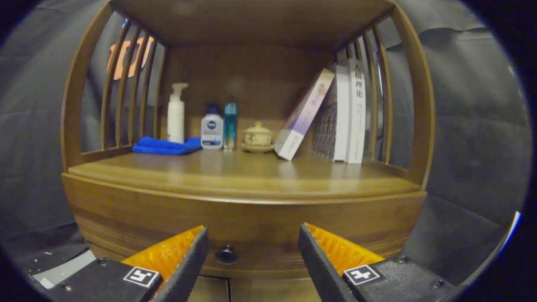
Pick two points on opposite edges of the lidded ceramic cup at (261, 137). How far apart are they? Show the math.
Real size ≈ 7.8 cm
Endpoints: (243, 136), (274, 138)
Size in pixels = √((274 − 243)² + (138 − 136)²) = 31 px
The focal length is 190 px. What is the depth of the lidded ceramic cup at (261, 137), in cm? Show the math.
Distance = focal length × real size ÷ size in pixels = 190 × 7.8 ÷ 31 = 47.8 cm
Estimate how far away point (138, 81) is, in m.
0.379
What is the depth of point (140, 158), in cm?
33.3
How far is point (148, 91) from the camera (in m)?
0.432
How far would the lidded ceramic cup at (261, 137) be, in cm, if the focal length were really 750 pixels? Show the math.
Distance = focal length × real size ÷ size in pixels = 750 × 7.8 ÷ 31 = 188.7 cm
